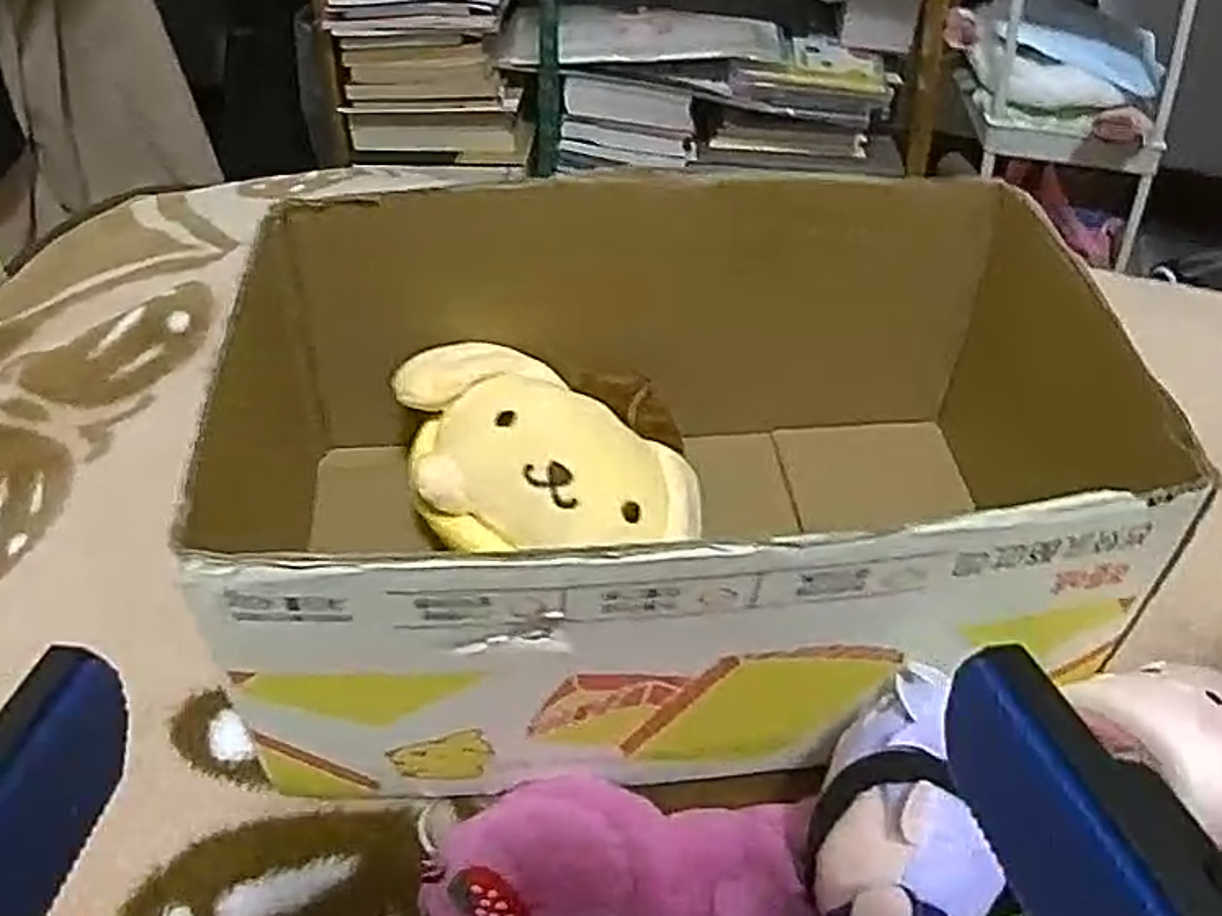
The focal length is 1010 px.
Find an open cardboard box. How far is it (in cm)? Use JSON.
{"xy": [390, 614], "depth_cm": 20.5}
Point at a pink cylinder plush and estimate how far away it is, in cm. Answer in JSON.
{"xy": [1208, 745], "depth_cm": 20.0}
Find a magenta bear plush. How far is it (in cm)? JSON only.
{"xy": [635, 900], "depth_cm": 21.3}
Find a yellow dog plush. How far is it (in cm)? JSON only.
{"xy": [553, 475], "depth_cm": 29.7}
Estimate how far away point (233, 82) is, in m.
1.137
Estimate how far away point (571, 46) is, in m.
1.076
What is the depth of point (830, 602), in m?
0.215
